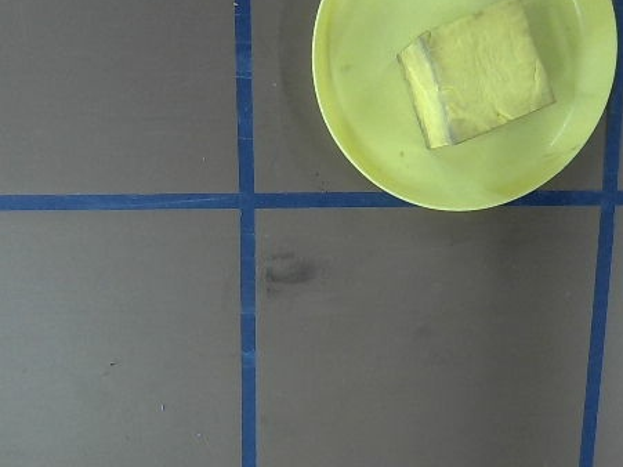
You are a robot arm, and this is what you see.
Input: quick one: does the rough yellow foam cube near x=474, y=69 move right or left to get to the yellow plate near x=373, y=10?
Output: left
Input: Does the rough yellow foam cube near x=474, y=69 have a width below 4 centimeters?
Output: no
